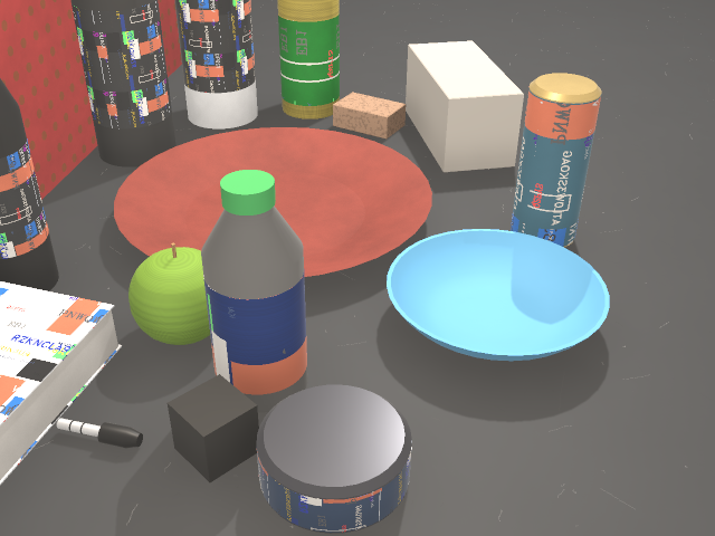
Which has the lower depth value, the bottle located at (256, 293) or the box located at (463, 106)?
bottle

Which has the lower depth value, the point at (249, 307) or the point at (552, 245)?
point at (249, 307)

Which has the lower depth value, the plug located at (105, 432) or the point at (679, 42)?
plug located at (105, 432)

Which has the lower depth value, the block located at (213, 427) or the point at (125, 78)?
block located at (213, 427)

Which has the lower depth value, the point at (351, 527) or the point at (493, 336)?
point at (351, 527)

